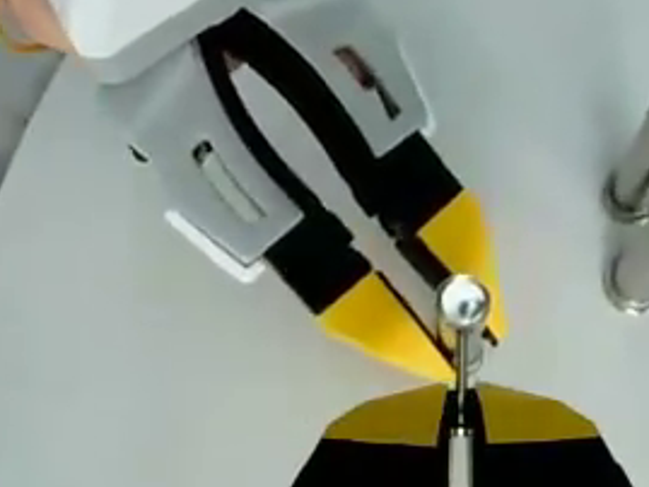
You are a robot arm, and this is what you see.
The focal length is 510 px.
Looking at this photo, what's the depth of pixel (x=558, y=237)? Looks like 7.3 in.
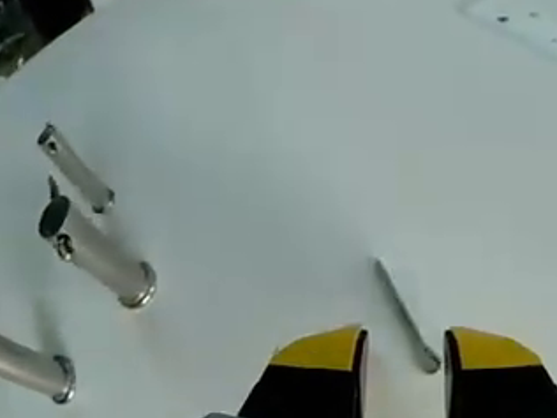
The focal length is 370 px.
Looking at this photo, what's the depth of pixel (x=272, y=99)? Looks like 9.3 in.
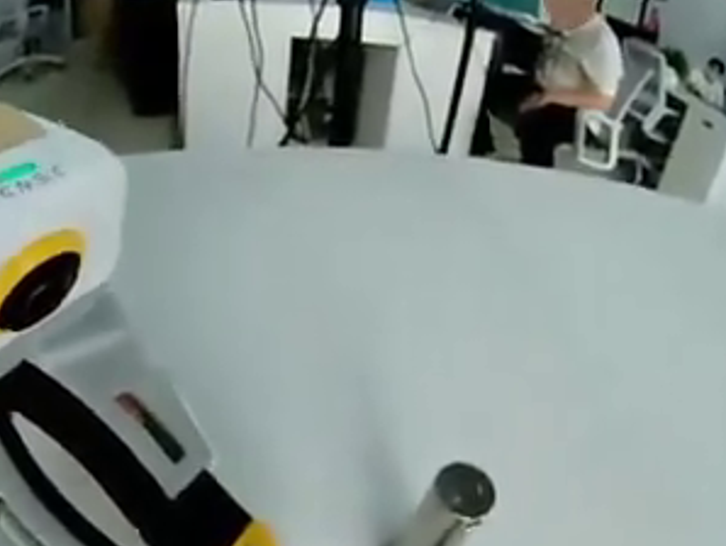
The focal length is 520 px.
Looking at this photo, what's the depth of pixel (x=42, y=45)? Looks like 132.3 in.
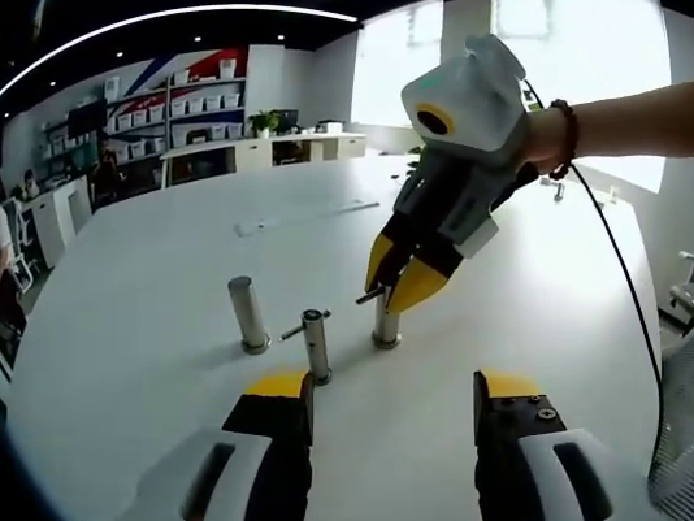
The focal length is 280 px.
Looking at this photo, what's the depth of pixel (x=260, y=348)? Looks like 8.6 in.
